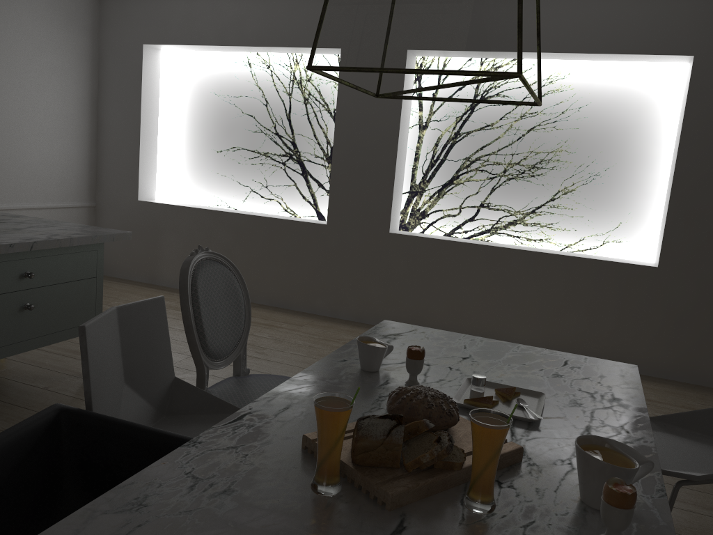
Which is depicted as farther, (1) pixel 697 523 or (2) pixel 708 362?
(2) pixel 708 362

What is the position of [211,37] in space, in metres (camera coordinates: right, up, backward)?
(-1.12, 1.77, -4.75)

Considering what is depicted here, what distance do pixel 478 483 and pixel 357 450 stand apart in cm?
21

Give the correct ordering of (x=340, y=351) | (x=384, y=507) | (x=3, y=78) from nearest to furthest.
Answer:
(x=384, y=507) → (x=340, y=351) → (x=3, y=78)

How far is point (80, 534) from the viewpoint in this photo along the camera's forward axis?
2.90 feet

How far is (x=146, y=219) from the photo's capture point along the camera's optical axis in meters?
5.18

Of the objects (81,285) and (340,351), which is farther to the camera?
(81,285)

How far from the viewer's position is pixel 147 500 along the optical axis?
98cm

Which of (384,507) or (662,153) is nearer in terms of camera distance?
(384,507)

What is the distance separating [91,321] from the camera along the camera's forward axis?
139 centimetres

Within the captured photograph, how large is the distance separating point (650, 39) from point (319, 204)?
8.55 ft

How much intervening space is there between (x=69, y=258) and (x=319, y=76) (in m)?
2.77

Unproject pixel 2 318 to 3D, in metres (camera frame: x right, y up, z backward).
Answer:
(-1.43, -0.20, -2.50)

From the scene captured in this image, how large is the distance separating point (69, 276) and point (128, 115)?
2.73 m

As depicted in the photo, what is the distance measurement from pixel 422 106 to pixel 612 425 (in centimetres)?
354

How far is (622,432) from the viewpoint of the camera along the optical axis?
4.71 ft

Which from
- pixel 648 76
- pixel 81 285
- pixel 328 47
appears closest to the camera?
pixel 328 47

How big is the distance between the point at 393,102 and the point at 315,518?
3.68 meters

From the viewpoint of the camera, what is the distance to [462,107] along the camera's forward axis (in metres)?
4.53

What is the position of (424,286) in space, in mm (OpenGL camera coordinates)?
(481, -136, -4374)

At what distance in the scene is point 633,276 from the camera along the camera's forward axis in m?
3.87

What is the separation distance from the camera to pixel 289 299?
478cm

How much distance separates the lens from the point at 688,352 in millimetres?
3812
